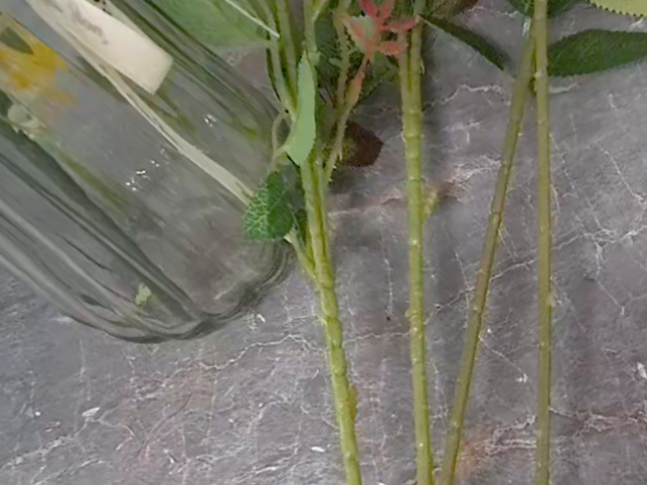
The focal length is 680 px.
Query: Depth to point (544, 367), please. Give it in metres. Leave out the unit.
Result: 0.205
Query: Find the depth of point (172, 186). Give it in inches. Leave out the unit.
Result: 9.7
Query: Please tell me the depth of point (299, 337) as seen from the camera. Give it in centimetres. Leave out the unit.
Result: 26.9
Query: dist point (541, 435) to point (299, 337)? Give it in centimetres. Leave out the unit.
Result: 10.2
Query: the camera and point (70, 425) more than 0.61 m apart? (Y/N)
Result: N
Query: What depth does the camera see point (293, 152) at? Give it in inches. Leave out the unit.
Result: 9.8
